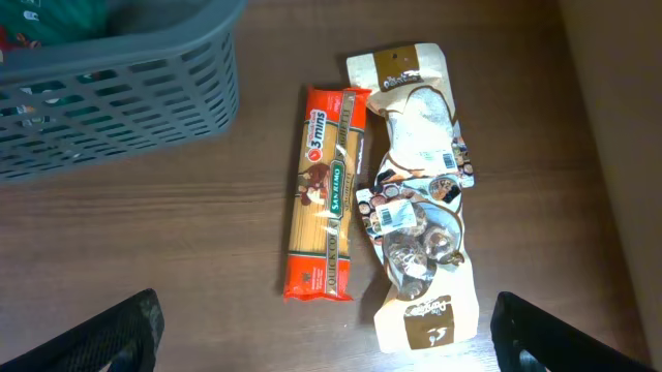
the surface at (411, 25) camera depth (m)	0.56
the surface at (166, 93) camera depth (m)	0.30
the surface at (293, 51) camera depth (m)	0.52
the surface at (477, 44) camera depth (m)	0.56
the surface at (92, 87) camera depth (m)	0.25
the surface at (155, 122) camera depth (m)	0.36
